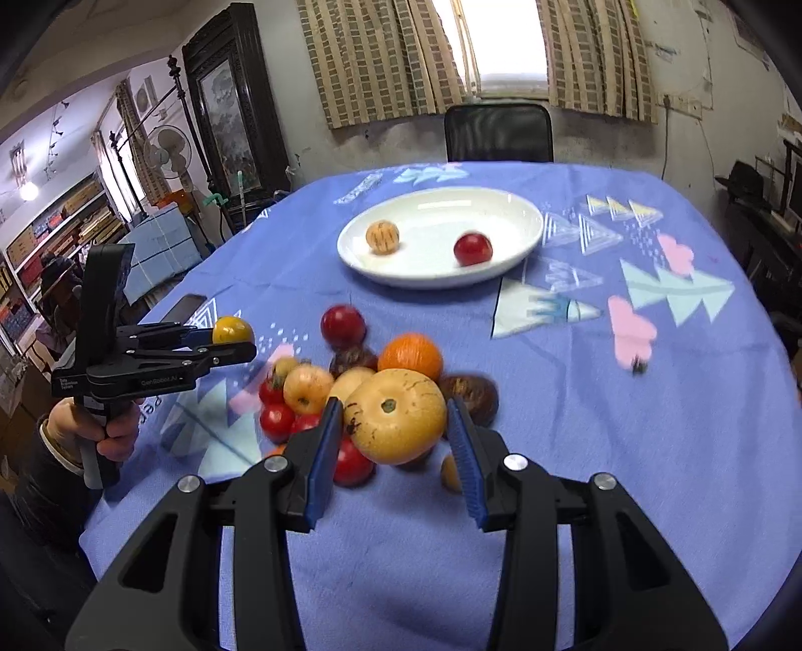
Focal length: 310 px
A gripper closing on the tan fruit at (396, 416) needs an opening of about 1.7 in.
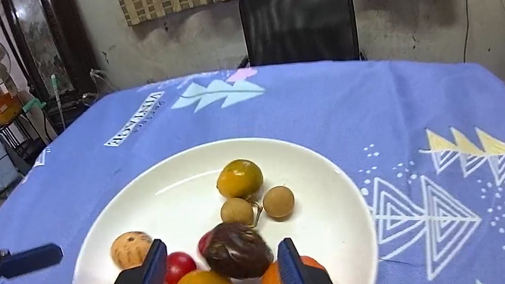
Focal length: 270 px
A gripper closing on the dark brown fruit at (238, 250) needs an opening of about 1.6 in.
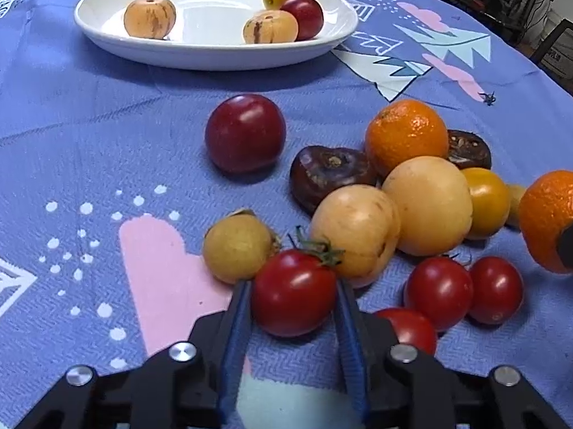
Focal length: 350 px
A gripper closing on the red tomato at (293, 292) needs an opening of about 1.1 in.
